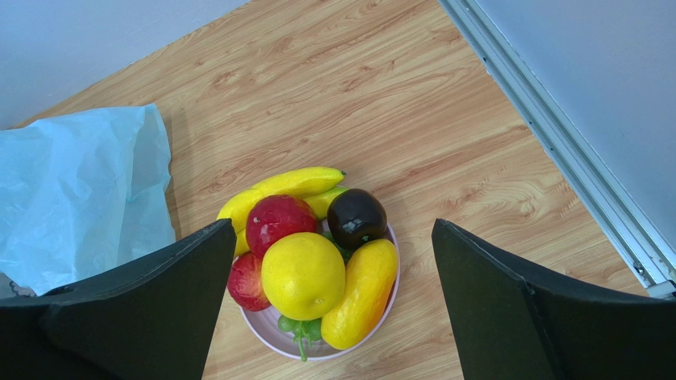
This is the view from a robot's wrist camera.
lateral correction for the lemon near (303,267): Left: 1.0 inches
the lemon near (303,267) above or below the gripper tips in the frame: Below
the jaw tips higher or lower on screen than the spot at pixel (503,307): Higher
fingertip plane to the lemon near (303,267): 2.0 inches
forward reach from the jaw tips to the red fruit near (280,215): 4.5 inches
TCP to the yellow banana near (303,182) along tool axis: 6.8 inches
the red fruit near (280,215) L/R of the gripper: Left
